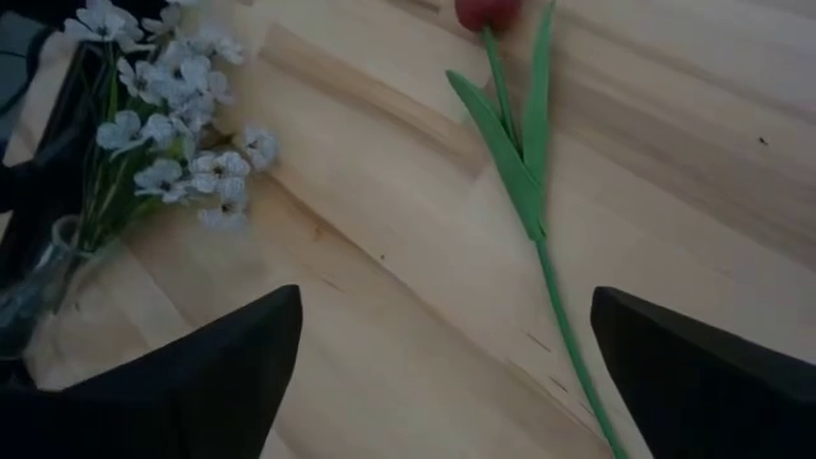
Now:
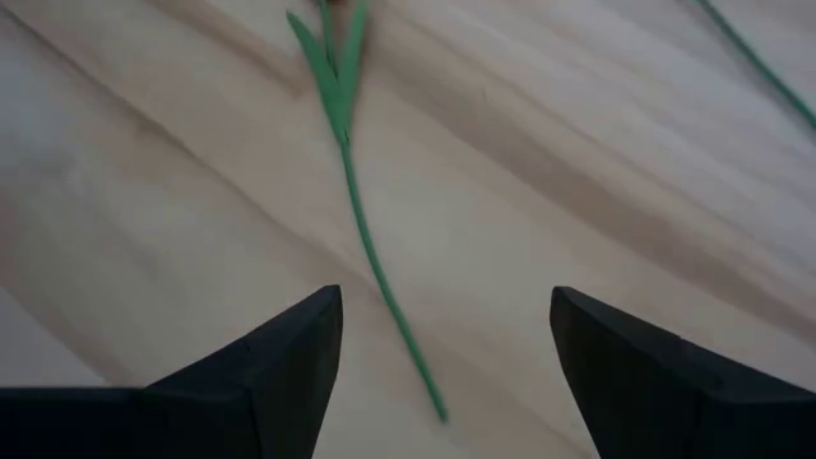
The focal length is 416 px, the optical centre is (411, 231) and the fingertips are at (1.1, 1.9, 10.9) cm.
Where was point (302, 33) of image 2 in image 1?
[466, 93]
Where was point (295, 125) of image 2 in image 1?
[475, 214]
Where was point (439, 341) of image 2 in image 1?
out of view
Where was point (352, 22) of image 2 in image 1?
[532, 60]
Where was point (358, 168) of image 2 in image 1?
[560, 271]
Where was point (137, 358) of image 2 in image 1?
out of view
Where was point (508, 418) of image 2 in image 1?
out of view
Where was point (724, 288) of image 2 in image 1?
out of view
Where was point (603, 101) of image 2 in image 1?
out of view
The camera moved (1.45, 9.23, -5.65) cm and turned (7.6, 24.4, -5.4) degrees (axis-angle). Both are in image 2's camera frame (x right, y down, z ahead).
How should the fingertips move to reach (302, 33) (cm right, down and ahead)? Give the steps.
Same point in image 1: (466, 93)
Lens distortion: small
Without the rotation = (466, 93) rotated by (-7.6, -24.4, 5.4) degrees = (297, 147)
Shift in y = 147 - 33 = 114 px
Pixels from centre = 147 - 231 = -84 px
Depth = (focal length × move down - pixels from centre × move ahead) / shift = (416 × 9.23 - (-84) × (-5.65)) / 114 = (3839.68 - 474.6) / 114 = 3365.08 / 114 = 29.5 cm
Right of the camera = (x - centre x) × depth / focal length = (302 - 411) × 29.5 / 416 = -7.7 cm
Down from the camera = (y - centre y) × depth / focal length = (33 - 231) × 29.5 / 416 = -14.0 cm
Offset = (right, down, depth) - fingertips = (-7.7, -14.0, 29.5) - (1.1, 1.9, 10.9) = (-8.8, -15.9, 18.6) cm
Is that point where the fingertips would close? no
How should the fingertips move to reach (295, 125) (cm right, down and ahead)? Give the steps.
Same point in image 1: (475, 214)
Lens distortion: small
Without the rotation = (475, 214) rotated by (-7.6, -24.4, 5.4) degrees = (293, 268)
Shift in y = 268 - 125 = 143 px
Pixels from centre = 268 - 231 = 37 px
Depth = (focal length × move down - pixels from centre × move ahead) / shift = (416 × 9.23 - 37 × (-5.65)) / 143 = (3839.68 - (-209.05)) / 143 = 4048.73 / 143 = 28.3 cm
Right of the camera = (x - centre x) × depth / focal length = (295 - 411) × 28.3 / 416 = -7.9 cm
Down from the camera = (y - centre y) × depth / focal length = (125 - 231) × 28.3 / 416 = -7.2 cm
Offset = (right, down, depth) - fingertips = (-7.9, -7.2, 28.3) - (1.1, 1.9, 10.9) = (-9.0, -9.1, 17.4) cm
Is that point where the fingertips would close? no
